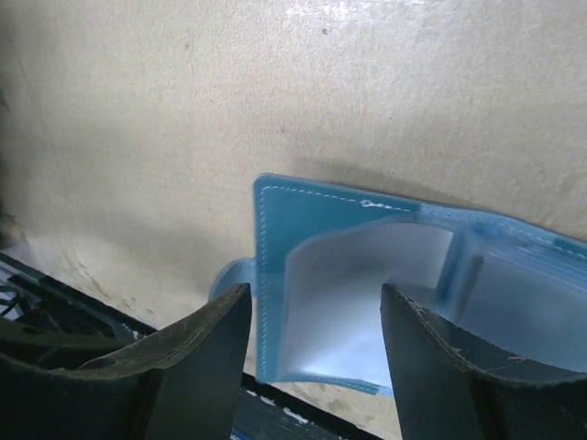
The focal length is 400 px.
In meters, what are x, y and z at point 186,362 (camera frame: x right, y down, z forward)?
(-0.020, 0.027, 0.077)

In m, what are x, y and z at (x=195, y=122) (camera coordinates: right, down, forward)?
(-0.045, -0.046, 0.190)

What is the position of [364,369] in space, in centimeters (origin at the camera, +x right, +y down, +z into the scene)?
(3.1, 6.6, 17.3)

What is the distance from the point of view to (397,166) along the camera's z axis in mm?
139

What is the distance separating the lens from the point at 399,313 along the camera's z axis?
0.112 meters

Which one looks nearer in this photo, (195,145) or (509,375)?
(509,375)

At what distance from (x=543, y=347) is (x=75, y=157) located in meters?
0.284

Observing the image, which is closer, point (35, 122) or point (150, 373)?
point (150, 373)

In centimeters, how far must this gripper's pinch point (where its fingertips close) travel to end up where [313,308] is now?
1.8

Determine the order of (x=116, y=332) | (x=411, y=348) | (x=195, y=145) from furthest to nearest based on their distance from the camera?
1. (x=116, y=332)
2. (x=195, y=145)
3. (x=411, y=348)

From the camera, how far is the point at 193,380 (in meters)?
0.081

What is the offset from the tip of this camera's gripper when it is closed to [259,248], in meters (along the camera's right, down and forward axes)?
(-0.021, -0.017, 0.011)

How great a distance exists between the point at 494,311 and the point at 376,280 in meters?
0.042

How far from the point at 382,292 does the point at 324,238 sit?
29mm

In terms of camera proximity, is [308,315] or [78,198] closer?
[308,315]

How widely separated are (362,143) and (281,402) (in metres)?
0.191

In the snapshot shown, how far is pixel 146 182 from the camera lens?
0.237m

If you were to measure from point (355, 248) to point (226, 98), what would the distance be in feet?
0.279

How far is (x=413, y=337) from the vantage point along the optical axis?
96 mm

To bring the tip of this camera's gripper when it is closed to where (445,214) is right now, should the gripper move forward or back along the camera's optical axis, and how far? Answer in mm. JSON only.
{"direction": "back", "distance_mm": 18}

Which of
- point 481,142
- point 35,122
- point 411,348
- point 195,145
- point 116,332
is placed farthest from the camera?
point 116,332

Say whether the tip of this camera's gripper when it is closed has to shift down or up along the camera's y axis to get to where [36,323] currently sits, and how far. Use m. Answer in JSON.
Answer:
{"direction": "down", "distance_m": 0.077}

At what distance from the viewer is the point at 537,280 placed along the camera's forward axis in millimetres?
114

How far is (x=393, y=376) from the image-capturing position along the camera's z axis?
12.0 cm

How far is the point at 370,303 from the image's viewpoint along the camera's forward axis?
0.155 m

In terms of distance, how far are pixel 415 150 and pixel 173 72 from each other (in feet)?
0.383

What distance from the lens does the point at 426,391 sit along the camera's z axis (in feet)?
0.272
